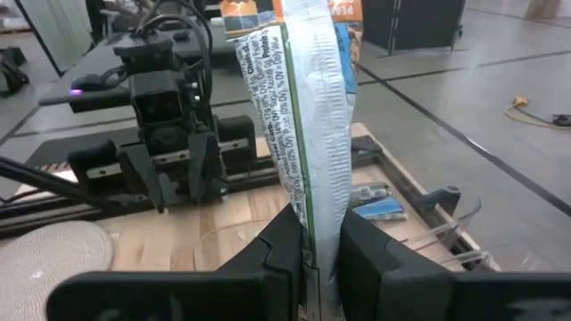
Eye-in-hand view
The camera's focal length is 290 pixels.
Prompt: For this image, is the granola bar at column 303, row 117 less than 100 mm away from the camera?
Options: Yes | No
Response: Yes

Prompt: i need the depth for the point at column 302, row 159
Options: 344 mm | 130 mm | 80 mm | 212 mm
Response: 80 mm

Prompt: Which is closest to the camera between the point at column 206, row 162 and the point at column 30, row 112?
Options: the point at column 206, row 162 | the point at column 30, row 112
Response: the point at column 206, row 162

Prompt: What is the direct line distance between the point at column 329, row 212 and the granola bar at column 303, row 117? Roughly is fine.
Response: 28 mm

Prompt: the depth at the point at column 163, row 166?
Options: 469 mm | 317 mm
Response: 317 mm

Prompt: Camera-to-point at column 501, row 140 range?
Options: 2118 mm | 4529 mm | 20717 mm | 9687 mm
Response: 2118 mm

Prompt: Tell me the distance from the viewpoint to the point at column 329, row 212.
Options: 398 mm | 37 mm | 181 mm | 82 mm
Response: 82 mm

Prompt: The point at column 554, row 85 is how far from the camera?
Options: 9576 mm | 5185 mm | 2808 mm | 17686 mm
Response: 2808 mm

